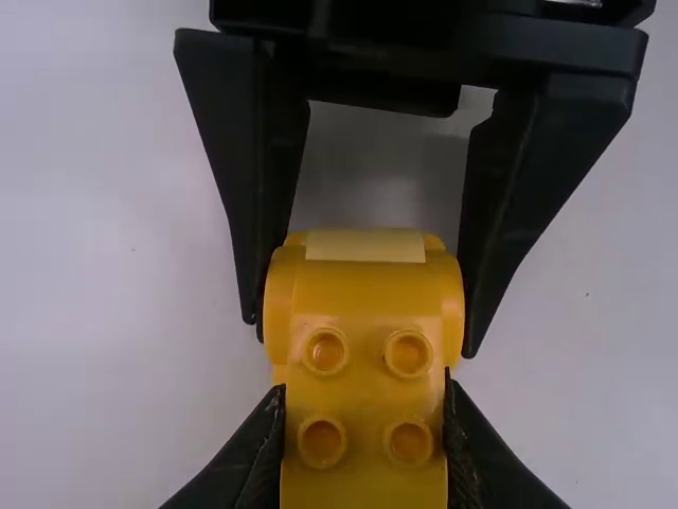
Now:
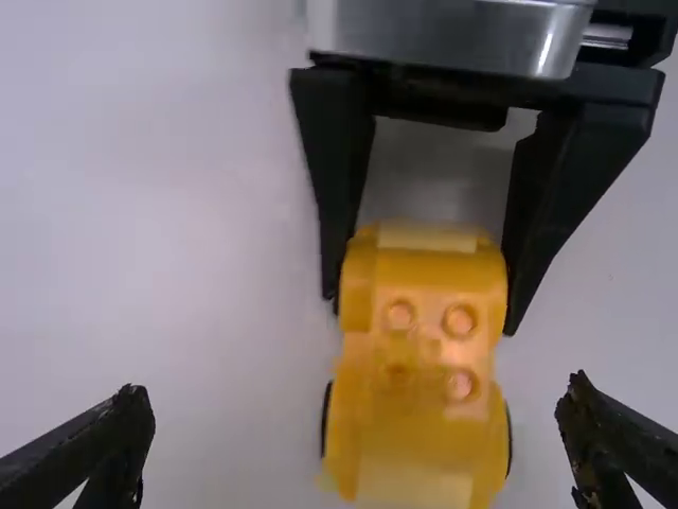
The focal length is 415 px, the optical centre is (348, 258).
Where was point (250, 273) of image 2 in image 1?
[163, 296]
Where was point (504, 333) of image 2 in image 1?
[463, 355]
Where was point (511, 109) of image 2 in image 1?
[464, 88]
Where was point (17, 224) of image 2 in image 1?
out of view
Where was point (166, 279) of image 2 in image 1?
[59, 309]
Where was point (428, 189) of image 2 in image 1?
[373, 188]
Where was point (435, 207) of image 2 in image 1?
[382, 209]
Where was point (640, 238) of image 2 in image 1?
[611, 236]
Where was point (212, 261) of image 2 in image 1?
[116, 284]
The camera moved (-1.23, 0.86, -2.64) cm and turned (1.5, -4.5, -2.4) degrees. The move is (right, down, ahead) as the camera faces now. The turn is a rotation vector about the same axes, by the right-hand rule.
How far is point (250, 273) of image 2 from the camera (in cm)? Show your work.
Same point in image 1: (163, 296)
Lens distortion: small
With the camera's turn undone = (163, 296) rotated by (-1.5, 4.5, 2.4) degrees = (199, 299)
Disparity in x = 199 − 250 = -51 px
Pixels from centre = 199 − 348 = -149 px
Depth = (focal length × move right − pixels from centre × move ahead) / disparity = (415 × (-1.23) − (-149) × (-2.64)) / (-51) = (-510.45 − 393.36) / (-51) = -903.81 / (-51) = 17.7 cm
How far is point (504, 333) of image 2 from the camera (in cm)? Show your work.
Same point in image 1: (463, 355)
Lens distortion: small
With the camera's turn undone = (463, 355) rotated by (-1.5, 4.5, 2.4) degrees = (495, 375)
Disparity in y = 375 − 333 = 42 px
Pixels from centre = 375 − 258 = 117 px
Depth = (focal length × move down − pixels from centre × move ahead) / disparity = (415 × 0.86 − 117 × (-2.64)) / 42 = (356.9 − (-308.88)) / 42 = 665.78 / 42 = 15.9 cm
